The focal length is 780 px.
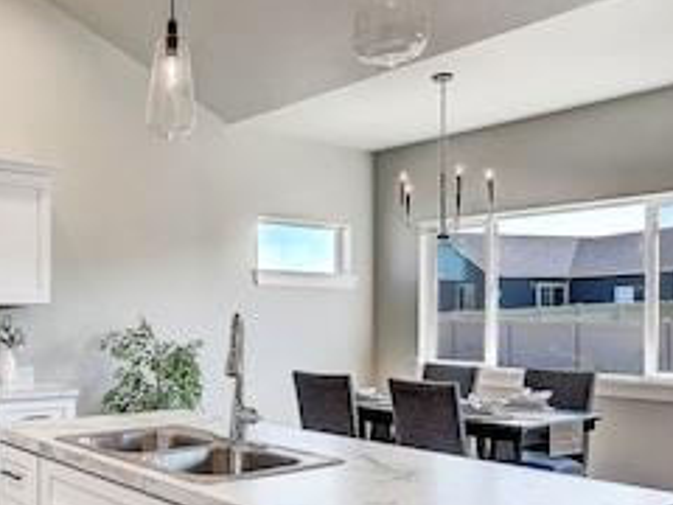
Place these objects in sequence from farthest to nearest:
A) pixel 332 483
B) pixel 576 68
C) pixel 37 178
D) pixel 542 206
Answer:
pixel 542 206 > pixel 576 68 > pixel 37 178 > pixel 332 483

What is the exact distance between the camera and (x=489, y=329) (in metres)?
6.62

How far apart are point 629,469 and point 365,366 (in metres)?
2.23

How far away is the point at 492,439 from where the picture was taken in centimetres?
452

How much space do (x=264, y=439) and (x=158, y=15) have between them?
3363 millimetres

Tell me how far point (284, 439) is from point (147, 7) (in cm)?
337

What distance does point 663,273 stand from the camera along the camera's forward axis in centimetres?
589

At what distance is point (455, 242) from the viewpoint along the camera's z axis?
6.90 metres

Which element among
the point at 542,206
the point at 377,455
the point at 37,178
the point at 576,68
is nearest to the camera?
the point at 377,455

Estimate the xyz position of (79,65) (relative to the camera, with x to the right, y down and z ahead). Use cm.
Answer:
(-175, -127, 521)

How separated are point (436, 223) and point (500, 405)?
2370 millimetres

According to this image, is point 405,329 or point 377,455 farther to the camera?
point 405,329

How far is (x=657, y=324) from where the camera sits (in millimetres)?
5878

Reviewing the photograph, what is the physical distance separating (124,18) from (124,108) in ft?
2.06

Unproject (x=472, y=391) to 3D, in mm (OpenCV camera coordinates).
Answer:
(854, 959, 5585)

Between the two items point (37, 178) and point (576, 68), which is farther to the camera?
point (576, 68)

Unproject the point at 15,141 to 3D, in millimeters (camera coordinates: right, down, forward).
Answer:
(-2057, -735, 4791)

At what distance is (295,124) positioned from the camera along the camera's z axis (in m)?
6.30

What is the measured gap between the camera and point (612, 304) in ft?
20.0

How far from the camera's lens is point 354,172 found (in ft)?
23.7

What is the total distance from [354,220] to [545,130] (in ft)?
5.29

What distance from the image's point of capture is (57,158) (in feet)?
16.5

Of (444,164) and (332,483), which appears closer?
(332,483)
